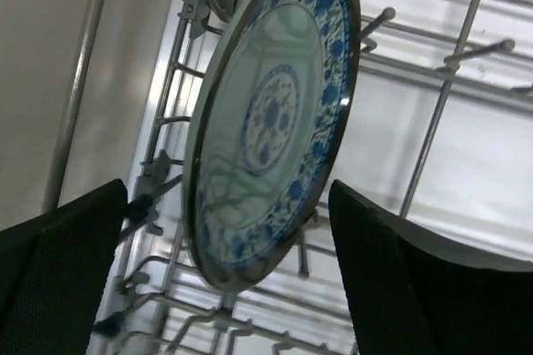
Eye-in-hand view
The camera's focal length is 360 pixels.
Operator: If this photo were flipped left to right, which half would the part of the dish rack located at <185, 321> appear in, left or right?
Robot: Right
Operator: Sharing only one half of the picture, left or right, which half would mostly show the dish rack located at <185, 321>?
Robot: Left
